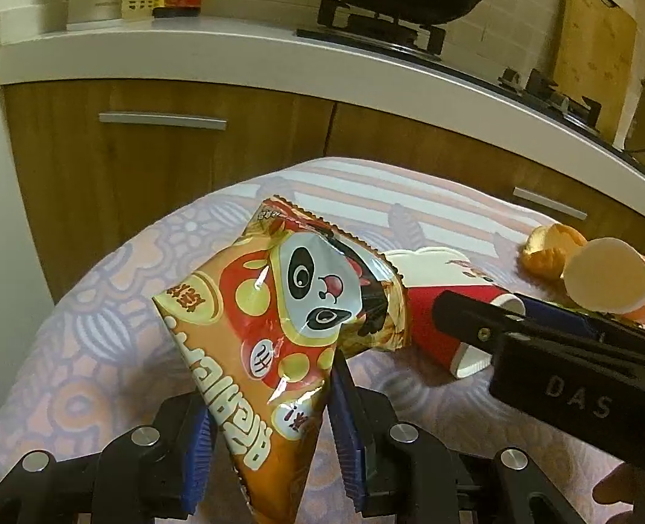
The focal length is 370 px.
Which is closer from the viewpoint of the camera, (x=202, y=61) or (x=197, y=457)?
(x=197, y=457)

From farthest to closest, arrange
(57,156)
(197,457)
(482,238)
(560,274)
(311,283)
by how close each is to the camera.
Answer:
(57,156), (482,238), (560,274), (311,283), (197,457)

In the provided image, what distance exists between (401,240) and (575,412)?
191 millimetres

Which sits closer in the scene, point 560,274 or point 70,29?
point 560,274

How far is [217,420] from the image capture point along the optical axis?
3.40 inches

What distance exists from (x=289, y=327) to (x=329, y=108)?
0.974 ft

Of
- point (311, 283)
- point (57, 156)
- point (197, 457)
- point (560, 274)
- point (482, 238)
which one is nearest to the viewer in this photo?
point (197, 457)

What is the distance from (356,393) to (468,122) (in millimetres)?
342

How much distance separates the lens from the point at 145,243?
0.653 ft

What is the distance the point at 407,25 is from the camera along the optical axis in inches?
22.15

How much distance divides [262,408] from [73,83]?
0.396 meters

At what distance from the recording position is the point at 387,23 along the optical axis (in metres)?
0.525

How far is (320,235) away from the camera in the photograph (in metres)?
0.121

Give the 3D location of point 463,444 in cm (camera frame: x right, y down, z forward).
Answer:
(6.9, 8.4, 15.1)

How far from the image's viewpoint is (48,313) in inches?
19.39

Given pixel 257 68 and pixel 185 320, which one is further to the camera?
pixel 257 68

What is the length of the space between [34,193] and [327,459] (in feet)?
1.586

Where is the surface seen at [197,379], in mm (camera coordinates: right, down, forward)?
(-31, 30, 88)

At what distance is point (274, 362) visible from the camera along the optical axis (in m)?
0.099

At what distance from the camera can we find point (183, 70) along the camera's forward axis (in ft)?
1.002

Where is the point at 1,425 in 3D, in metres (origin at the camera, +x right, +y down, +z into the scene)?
(-0.128, 0.067, 0.097)

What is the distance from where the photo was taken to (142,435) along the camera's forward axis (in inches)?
2.79

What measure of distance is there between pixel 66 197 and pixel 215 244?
12.70 inches
